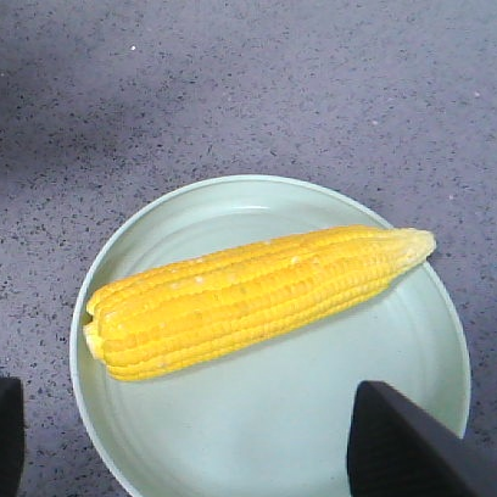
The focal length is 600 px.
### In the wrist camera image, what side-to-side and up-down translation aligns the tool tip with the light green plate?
20mm right / 108mm down

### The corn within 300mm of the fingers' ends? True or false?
true

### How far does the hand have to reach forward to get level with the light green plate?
roughly 134mm

